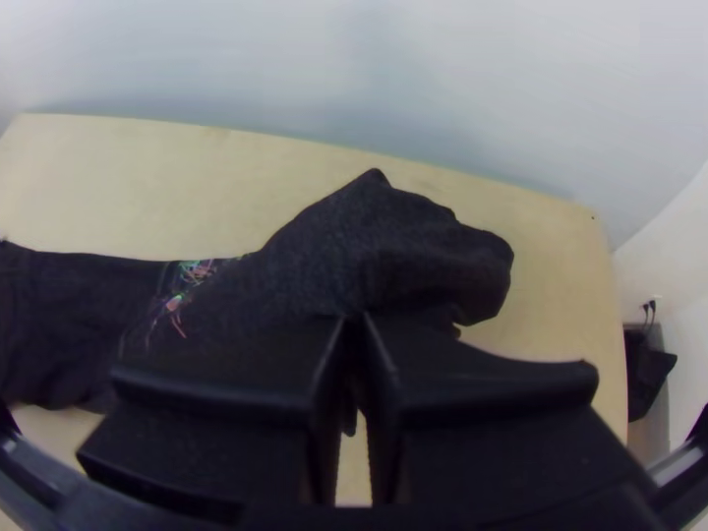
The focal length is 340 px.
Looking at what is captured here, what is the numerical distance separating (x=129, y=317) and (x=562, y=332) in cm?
48.6

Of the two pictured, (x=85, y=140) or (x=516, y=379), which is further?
(x=85, y=140)

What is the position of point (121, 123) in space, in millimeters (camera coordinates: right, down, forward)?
(-390, -222, 427)

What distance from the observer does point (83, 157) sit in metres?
0.388

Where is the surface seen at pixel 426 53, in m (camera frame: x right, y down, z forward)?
(0.092, -0.264, 0.358)

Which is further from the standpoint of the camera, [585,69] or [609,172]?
[609,172]

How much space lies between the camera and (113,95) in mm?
430

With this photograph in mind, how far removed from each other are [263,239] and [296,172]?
0.105 metres

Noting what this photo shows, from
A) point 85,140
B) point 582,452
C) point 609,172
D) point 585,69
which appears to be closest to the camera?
point 582,452

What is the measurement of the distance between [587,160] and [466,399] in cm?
60.8

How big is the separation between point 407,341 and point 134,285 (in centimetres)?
33.3

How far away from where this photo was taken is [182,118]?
482 millimetres

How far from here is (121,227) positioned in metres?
0.350

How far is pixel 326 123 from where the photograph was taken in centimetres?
48.0

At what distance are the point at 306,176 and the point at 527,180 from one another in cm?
38.9

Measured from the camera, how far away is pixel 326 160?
1.409 ft

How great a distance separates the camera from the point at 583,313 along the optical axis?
0.368 meters

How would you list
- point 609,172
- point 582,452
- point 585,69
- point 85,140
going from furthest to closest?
1. point 609,172
2. point 85,140
3. point 585,69
4. point 582,452

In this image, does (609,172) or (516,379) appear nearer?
(516,379)

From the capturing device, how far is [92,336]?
0.269 meters

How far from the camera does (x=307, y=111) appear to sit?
462 mm

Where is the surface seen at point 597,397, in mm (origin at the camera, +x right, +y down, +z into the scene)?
(299, 176, 318)

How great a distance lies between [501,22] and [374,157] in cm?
25.1
